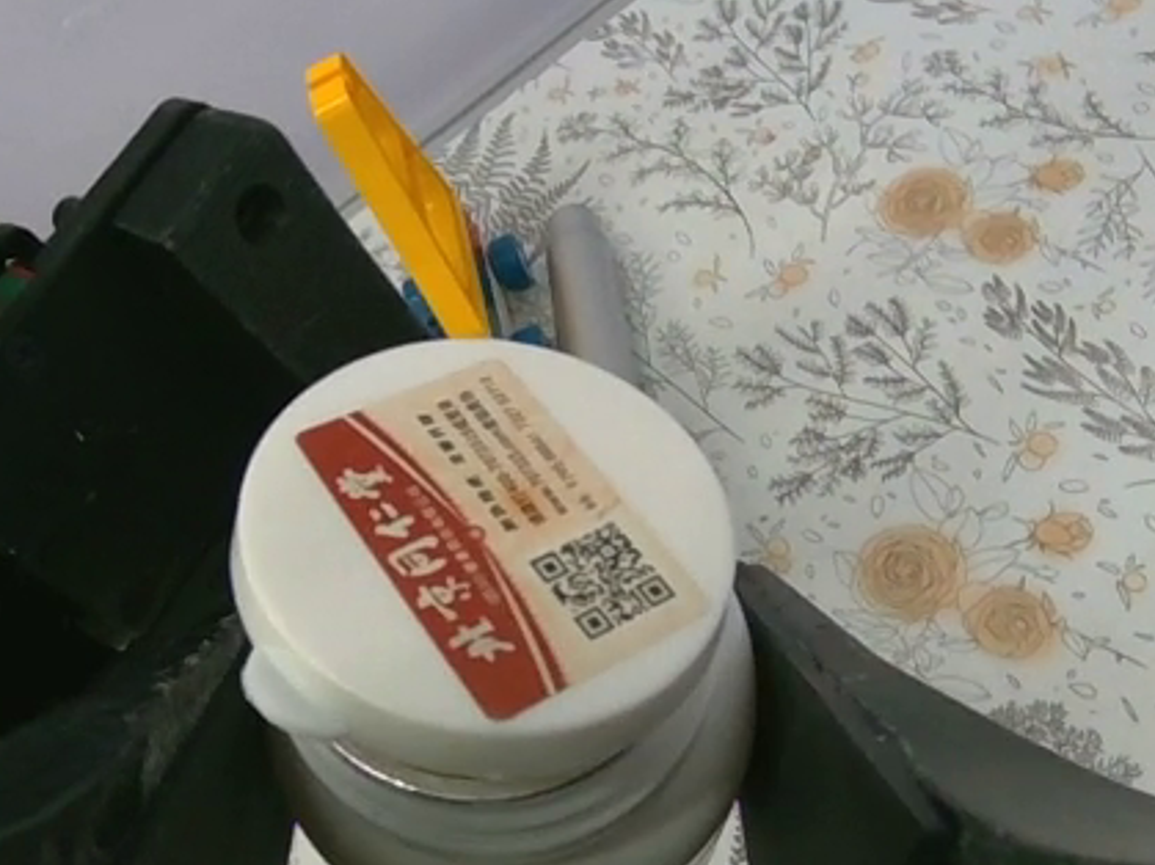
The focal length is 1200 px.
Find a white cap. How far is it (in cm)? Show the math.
Pixel: (359, 681)
Opposite edges: (232, 560), (734, 560)
Apparent span = 734 - 232 = 502 px
Actual span ≈ 4.1 cm
Distance = focal length * actual span / apparent span = 1200 * 4.1 / 502 = 9.8 cm
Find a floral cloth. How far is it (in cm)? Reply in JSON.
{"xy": [1123, 158], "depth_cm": 50.6}
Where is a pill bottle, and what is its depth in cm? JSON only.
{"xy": [497, 673], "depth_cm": 9.1}
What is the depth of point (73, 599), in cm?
16.0
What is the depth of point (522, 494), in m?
0.101
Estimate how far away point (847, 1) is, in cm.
62.1
